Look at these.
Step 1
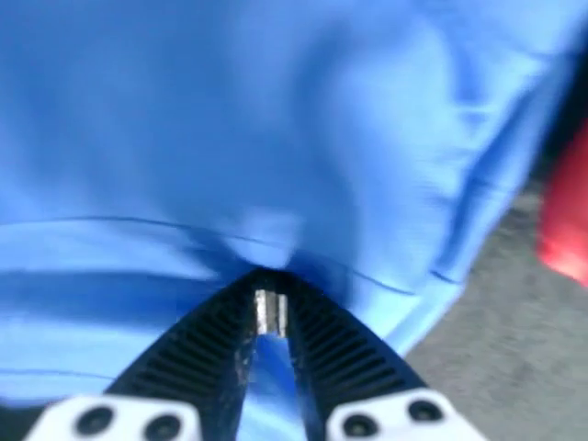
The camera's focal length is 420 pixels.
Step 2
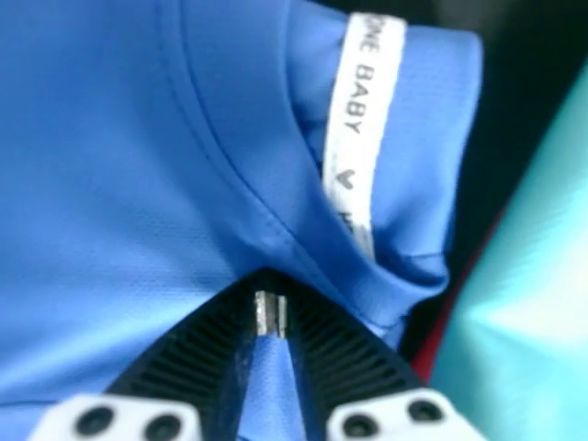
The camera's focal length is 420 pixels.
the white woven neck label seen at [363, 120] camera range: 108 mm
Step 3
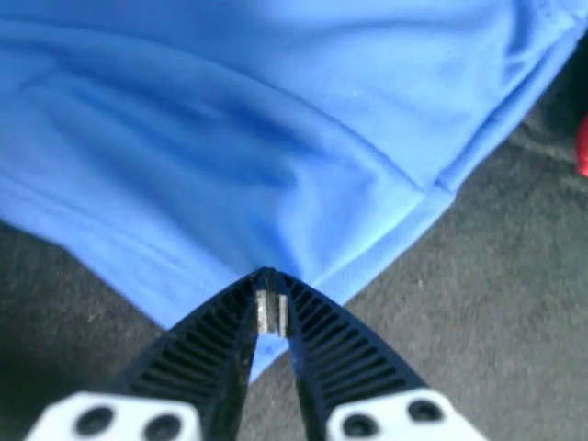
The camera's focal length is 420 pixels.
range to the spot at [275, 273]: 124 mm
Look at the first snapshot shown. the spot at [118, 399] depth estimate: 76 mm
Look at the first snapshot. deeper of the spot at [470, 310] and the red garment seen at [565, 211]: the spot at [470, 310]
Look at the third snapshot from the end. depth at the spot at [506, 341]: 135 mm
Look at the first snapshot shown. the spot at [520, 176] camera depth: 107 mm
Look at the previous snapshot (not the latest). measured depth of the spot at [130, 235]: 126 mm
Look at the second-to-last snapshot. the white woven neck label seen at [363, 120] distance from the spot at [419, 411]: 68 mm
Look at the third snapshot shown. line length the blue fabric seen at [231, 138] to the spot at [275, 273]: 46 mm
